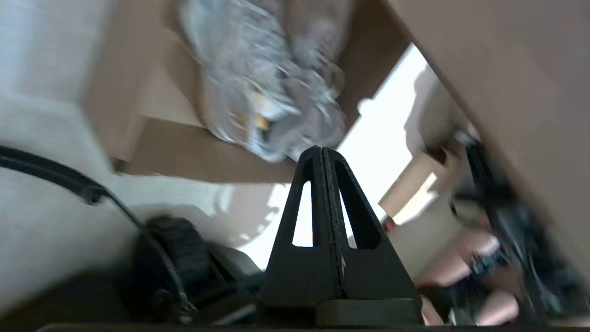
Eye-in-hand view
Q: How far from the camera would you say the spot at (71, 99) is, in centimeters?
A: 32.0 cm
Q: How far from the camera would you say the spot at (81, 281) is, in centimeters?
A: 46.5 cm
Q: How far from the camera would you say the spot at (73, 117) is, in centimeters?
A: 33.1 cm
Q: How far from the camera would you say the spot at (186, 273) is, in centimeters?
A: 43.3 cm
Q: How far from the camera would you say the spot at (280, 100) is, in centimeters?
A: 35.3 cm
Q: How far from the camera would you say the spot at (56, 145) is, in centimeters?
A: 33.9 cm
